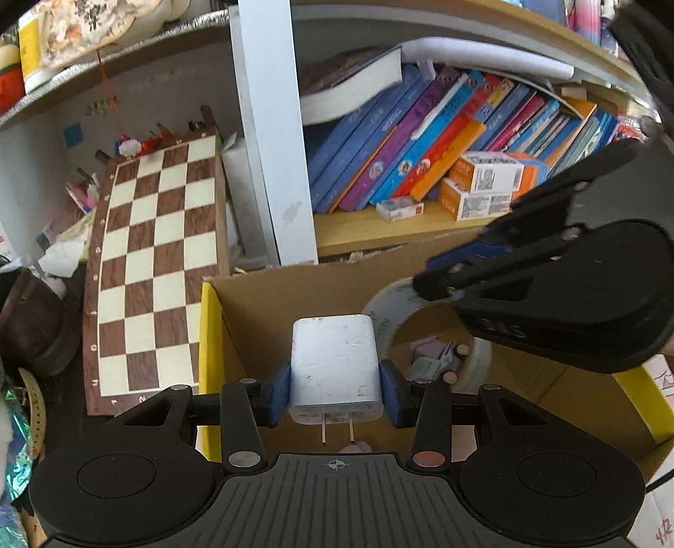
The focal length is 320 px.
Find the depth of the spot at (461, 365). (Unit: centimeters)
The spot at (461, 365) appears at a camera distance of 21.9 cm.
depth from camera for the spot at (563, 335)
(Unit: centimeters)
The spot at (563, 335) sits 6.6 cm from the camera.
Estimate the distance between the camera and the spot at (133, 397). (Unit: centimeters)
The z-distance from the camera to the spot at (133, 397) is 20.2 cm.
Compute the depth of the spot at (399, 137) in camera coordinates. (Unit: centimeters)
From the viewpoint of this photo, the spot at (399, 137) is 34.9 cm away.
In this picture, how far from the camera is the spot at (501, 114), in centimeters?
Looking through the camera, the spot at (501, 114) is about 34.8 cm away.
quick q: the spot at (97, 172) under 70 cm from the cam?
Yes.
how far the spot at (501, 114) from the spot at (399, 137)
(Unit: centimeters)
Measured in 3D, the distance from the spot at (501, 114) to the spot at (399, 137) is 16.6 cm.
